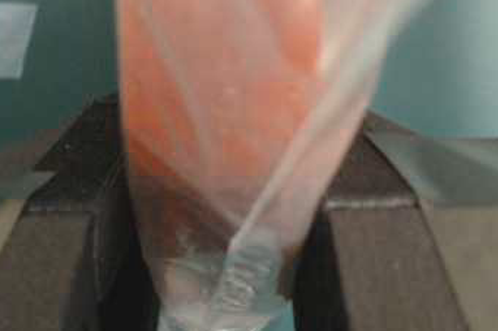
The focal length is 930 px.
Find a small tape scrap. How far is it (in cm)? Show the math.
Location: (10, 38)
Endpoints: (6, 77), (17, 2)
Size in pixels = sqrt((17 - 6)**2 + (77 - 2)**2) = 76 px
Actual size ~ 1.3 cm
Depth = focal length * actual size / size in pixels = 930 * 1.3 / 76 = 15.9 cm
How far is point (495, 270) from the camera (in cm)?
7.7
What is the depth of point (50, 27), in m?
0.158
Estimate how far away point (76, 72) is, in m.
0.156
